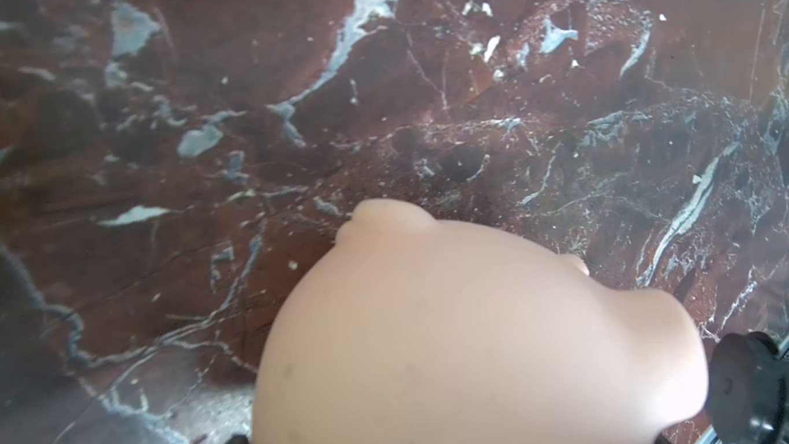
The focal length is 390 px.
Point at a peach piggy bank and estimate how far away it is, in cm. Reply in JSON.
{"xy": [472, 389], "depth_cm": 7.4}
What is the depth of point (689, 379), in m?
0.086
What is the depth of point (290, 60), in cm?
13.1
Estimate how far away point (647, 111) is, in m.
0.227
